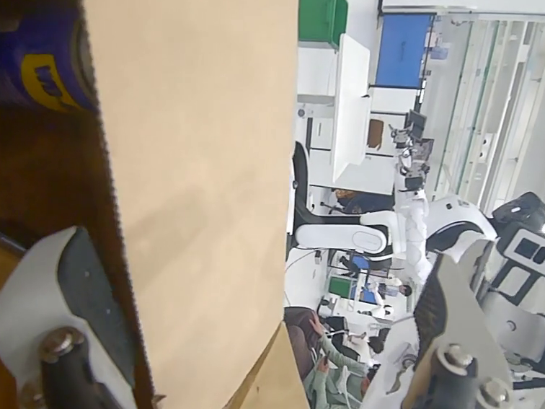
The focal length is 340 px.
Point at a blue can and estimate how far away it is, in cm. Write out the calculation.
Location: (41, 57)
Opposite edges: (35, 15), (41, 107)
Apparent size = √((41 - 35)² + (107 - 15)²) = 92 px
Real size ≈ 3.4 cm
Depth = focal length × real size / apparent size = 340 × 3.4 / 92 = 12.6 cm
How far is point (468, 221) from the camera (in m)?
1.658
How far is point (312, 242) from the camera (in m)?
2.033
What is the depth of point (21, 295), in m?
0.082
